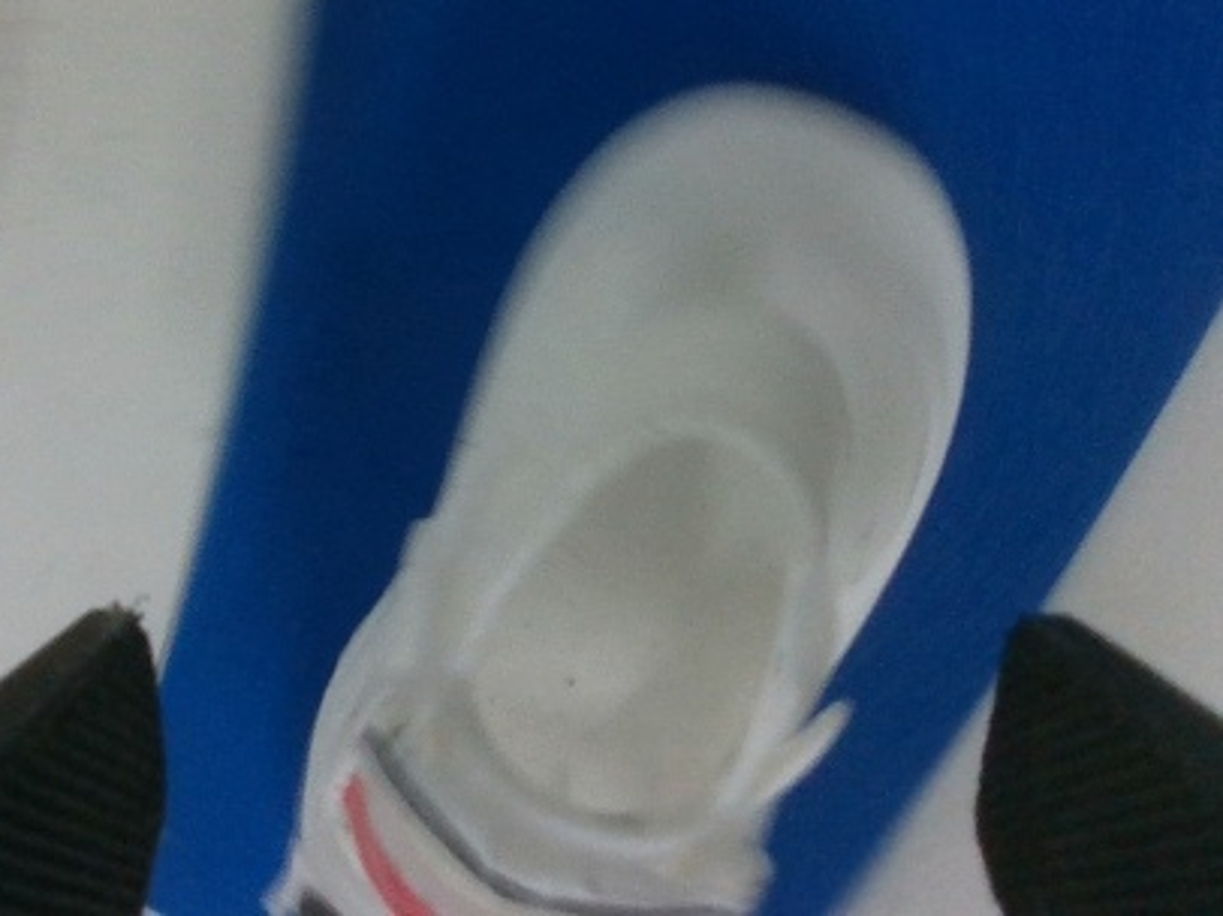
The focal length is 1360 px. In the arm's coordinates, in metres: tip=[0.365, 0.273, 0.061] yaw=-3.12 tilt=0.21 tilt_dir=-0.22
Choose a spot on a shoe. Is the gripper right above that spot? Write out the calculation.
Shoe: at (685, 510)
Where the gripper would land: (619, 524)
Offset right in the picture ~ 0.007 m
Offset up in the picture ~ 0.002 m
Picture right, in the arm's axes = (cos(yaw), sin(yaw)) = (cos(-3.12), sin(-3.12)) = (-1.000, -0.022)
Picture up, in the arm's axes = (-sin(yaw), cos(yaw)) = (0.022, -1.000)
Move = offset right * picture right + offset up * picture up = 0.007 * (-1.000, -0.022) + 0.002 * (0.022, -1.000) = (-0.007, -0.002) m
Goal = tip + move = (0.365, 0.273) + (-0.007, -0.002) = (0.358, 0.271) m
Length of the move = sqrt((-0.007)**2 + (-0.002)**2) = 0.007 m
Lined up (within 0.02 m)? 0.007 < 0.02, so yes
